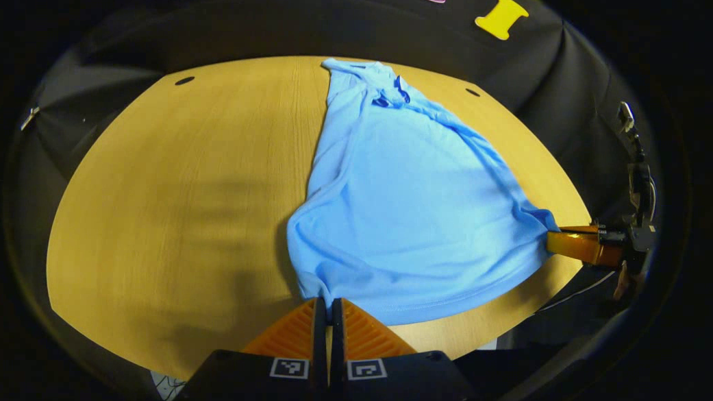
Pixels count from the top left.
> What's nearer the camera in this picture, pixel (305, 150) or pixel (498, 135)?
pixel (305, 150)
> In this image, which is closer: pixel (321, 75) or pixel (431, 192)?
pixel (431, 192)
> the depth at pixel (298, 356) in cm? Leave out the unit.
6.9
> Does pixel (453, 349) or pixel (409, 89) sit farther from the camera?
pixel (409, 89)
